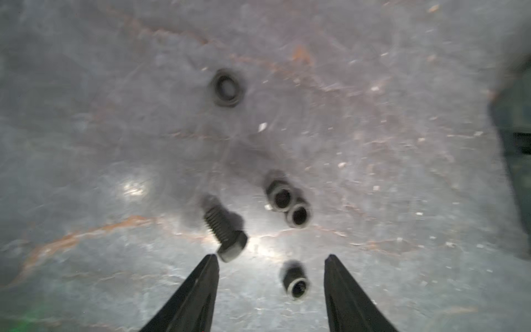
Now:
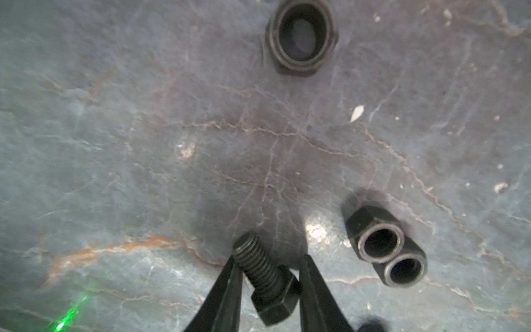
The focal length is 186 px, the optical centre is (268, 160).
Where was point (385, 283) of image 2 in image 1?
[291, 226]
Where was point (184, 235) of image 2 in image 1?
[155, 213]
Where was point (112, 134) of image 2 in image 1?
[106, 142]
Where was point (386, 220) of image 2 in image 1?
[285, 185]
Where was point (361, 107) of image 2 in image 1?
[263, 124]
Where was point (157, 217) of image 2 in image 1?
[135, 201]
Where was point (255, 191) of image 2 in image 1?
[207, 176]
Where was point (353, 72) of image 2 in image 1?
[257, 105]
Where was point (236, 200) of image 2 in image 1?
[194, 183]
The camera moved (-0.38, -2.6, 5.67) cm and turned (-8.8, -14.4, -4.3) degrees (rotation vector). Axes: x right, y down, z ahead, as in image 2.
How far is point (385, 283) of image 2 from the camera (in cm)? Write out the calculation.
Match in image 1: (291, 226)
Lens distortion: small, but non-square pixels can throw off triangulation
Depth ≈ 8.8 cm
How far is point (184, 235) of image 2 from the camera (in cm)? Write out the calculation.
Match in image 1: (155, 213)
Lens distortion: small
Without the rotation = (155, 213) rotated by (8.8, 14.4, 4.3) degrees = (212, 173)
Parallax in y = 173 − 235 = -62 px
Pixels from centre = 173 − 160 = 13 px
Depth = (focal length × move down − pixels from centre × move ahead) ÷ parallax = (186 × (-2.6) − 13 × 5.67) ÷ (-62) = (-483.6 − 73.71) ÷ (-62) = -557.31 ÷ (-62) = 9.0 cm
